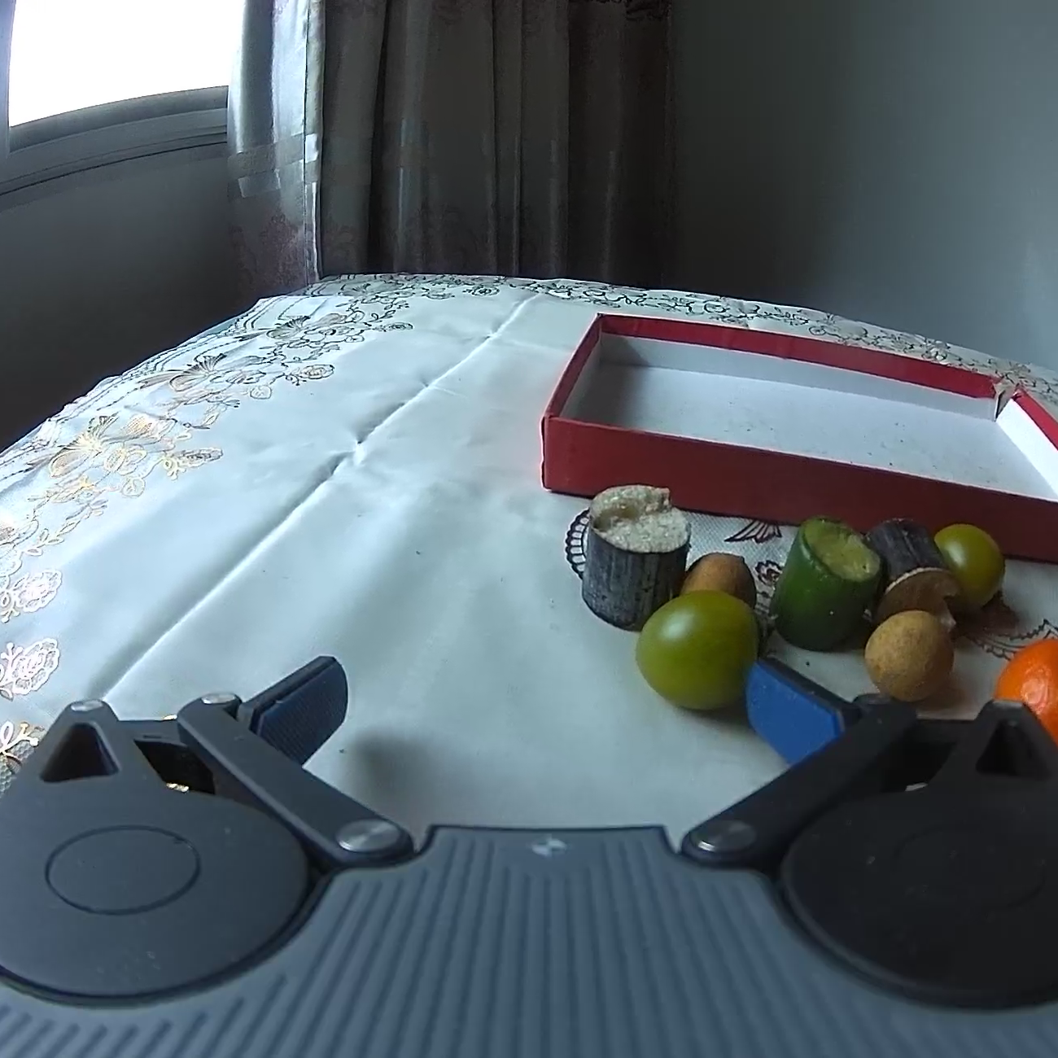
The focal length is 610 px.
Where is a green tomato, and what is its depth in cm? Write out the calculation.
Location: (697, 649)
Edge pixels: (675, 707), (718, 590)
Apparent size = √((718 − 675)² + (707 − 590)²) = 125 px
Actual size ≈ 3.4 cm
Depth = focal length × actual size / apparent size = 610 × 3.4 / 125 = 16.6 cm
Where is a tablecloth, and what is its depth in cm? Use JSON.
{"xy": [321, 504], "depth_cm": 24.8}
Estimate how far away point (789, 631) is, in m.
0.19
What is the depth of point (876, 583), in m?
0.18
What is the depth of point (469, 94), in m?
0.72
